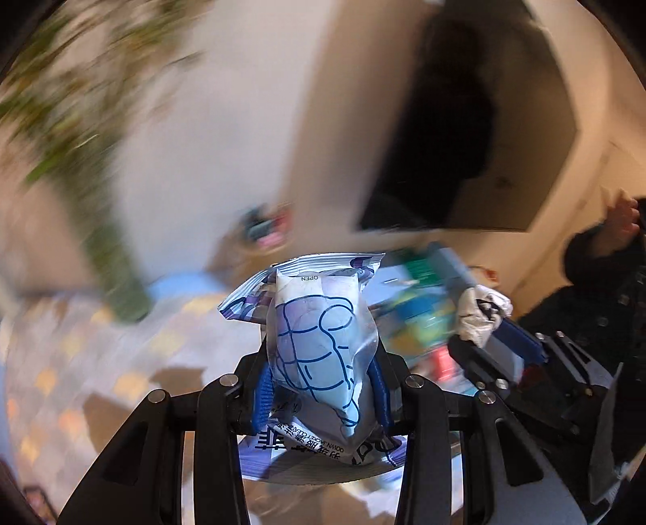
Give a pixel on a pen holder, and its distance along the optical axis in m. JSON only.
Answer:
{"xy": [262, 238], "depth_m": 0.353}

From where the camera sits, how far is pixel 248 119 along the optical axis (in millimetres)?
275

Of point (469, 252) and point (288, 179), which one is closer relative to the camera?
point (288, 179)

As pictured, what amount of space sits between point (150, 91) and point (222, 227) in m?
0.251

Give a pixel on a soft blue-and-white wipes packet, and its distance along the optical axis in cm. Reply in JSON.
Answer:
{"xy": [323, 334], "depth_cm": 8.6}

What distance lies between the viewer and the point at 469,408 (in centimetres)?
6.4

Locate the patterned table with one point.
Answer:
(80, 363)

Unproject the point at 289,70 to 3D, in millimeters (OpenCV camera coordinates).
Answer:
(-40, -256, 241)

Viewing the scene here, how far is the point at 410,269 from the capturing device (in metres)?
0.593

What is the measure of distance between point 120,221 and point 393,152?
37.0cm

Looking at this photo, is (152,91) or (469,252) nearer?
(152,91)

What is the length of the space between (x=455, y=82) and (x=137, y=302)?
56.5 cm

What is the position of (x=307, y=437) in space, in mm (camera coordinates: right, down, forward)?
(-5, 68, 84)

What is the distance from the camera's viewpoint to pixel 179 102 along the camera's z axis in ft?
0.708

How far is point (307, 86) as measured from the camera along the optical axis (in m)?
0.267

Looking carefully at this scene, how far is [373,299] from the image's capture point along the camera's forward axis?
19.91 inches

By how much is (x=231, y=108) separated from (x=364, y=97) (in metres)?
0.194

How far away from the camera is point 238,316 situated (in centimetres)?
13.2

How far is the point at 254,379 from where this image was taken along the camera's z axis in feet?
0.265

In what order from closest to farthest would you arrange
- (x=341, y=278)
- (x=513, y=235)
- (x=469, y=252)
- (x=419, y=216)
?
(x=341, y=278)
(x=419, y=216)
(x=469, y=252)
(x=513, y=235)
